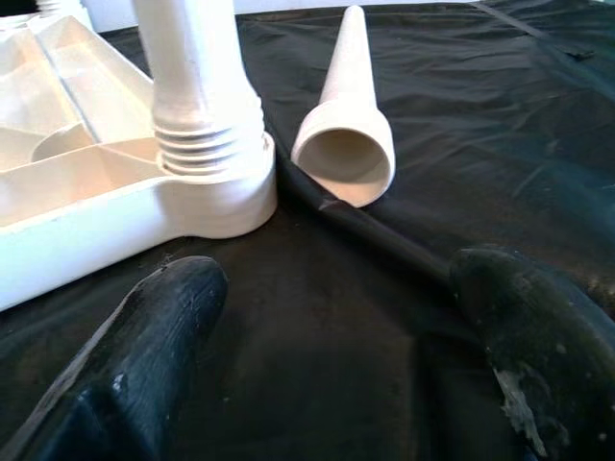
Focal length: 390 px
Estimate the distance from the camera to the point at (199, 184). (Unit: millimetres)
Close to 135 millimeters.
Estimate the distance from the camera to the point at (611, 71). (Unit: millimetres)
Close to 301 millimeters.
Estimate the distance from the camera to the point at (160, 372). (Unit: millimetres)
Close to 65 millimeters.
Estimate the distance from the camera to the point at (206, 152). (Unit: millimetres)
Close to 131 millimeters.
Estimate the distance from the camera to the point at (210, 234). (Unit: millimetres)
Close to 151 millimeters.
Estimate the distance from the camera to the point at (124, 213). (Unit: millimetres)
Close to 133 millimeters.
